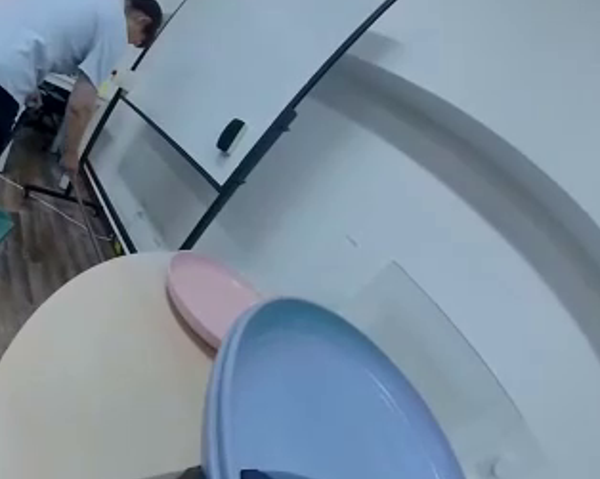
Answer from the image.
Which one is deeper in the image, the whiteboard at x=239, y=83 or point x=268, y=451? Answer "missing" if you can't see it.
The whiteboard at x=239, y=83.

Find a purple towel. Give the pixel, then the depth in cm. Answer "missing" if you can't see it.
missing

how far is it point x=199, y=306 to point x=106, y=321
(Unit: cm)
16.9 cm.

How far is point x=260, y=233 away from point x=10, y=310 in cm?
106.9 cm.

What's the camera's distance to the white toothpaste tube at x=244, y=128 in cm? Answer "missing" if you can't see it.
missing

